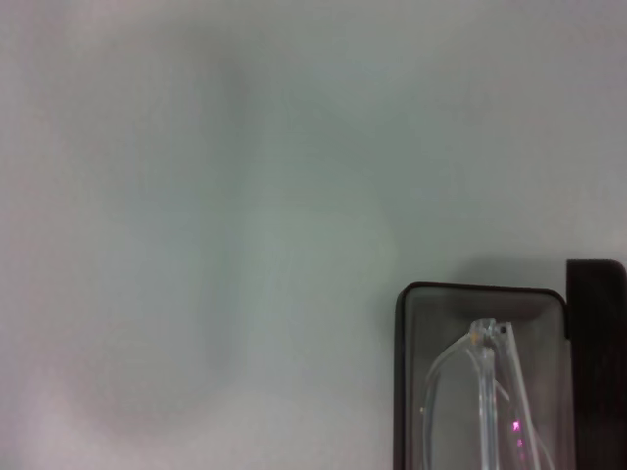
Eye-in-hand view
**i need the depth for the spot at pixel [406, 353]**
253 mm.

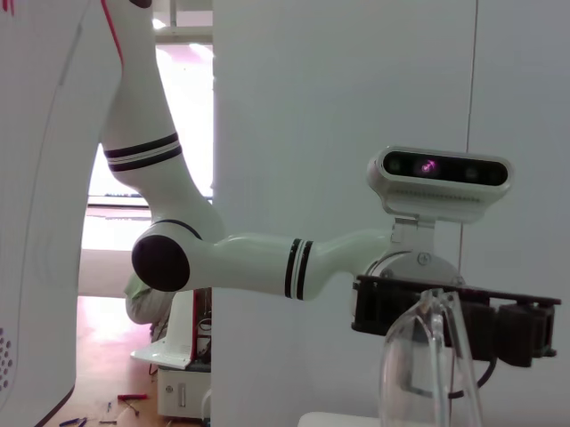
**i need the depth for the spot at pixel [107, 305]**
2827 mm.

